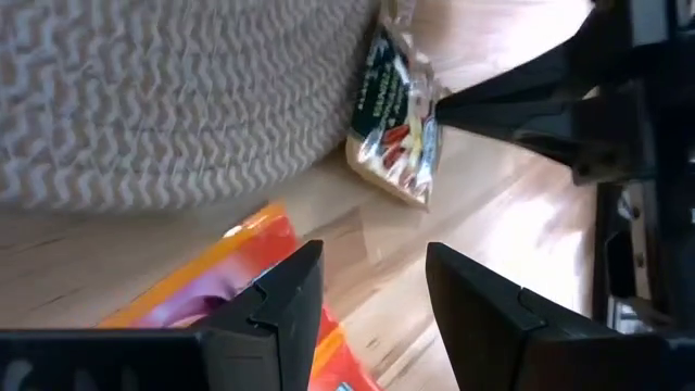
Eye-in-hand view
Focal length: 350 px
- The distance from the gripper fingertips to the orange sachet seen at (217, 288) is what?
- Approx. 0.05m
